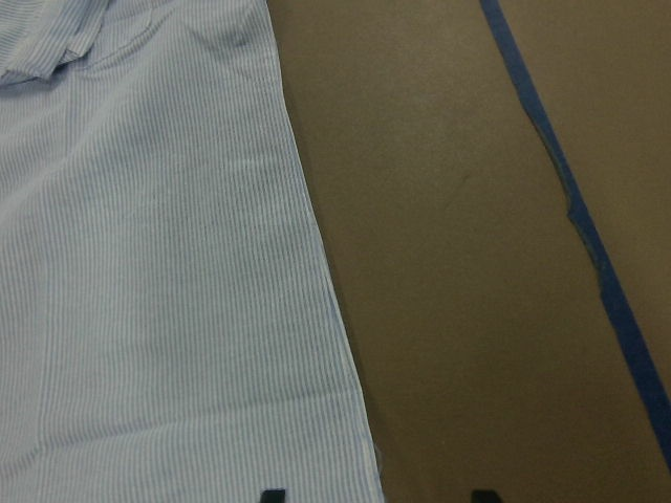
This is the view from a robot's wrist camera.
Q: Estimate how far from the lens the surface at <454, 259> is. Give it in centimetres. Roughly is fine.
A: 23 cm
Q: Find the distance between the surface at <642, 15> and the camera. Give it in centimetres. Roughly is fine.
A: 26 cm
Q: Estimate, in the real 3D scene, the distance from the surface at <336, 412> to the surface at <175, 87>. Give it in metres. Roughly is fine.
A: 0.21 m
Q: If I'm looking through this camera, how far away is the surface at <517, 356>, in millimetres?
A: 211 mm
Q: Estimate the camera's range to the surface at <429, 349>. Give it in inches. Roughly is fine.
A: 9 in
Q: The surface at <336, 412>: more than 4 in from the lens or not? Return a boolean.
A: true
